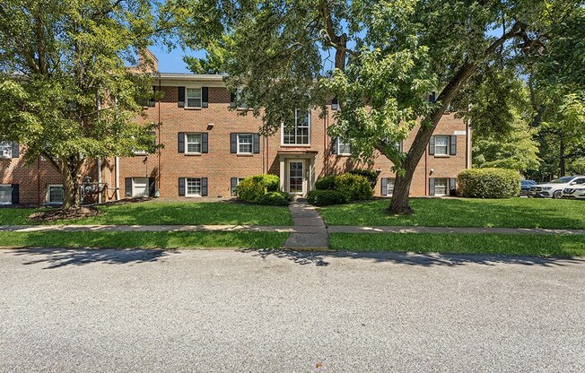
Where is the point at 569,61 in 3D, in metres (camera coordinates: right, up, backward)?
(5.70, 2.58, -6.28)

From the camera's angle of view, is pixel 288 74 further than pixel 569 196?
No

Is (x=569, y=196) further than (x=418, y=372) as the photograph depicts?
Yes

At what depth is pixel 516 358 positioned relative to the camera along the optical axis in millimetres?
2850

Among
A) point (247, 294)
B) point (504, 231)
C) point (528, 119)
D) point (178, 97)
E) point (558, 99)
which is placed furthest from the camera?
point (528, 119)

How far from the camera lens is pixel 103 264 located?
6.04 metres

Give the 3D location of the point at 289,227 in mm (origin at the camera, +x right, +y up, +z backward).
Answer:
(-100, -1303, -9742)

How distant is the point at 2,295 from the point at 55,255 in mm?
2538

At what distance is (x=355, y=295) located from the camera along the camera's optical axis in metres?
4.43

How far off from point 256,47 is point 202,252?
726 cm

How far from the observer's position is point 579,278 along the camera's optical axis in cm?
525

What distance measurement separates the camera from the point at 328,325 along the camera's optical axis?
11.6ft

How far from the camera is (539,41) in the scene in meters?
8.88

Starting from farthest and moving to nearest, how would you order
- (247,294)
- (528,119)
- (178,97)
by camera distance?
(528,119)
(178,97)
(247,294)

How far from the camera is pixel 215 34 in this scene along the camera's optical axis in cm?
973

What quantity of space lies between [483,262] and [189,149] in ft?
54.8

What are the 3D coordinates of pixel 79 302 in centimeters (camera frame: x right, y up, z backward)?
(-290, -158, -416)

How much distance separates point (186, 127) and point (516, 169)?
2967 centimetres

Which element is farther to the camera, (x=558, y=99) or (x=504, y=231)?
(x=504, y=231)

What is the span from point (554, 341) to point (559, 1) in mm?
8776

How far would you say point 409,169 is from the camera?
11.3 metres

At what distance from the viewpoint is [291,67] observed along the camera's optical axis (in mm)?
11891

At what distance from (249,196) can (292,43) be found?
24.9ft
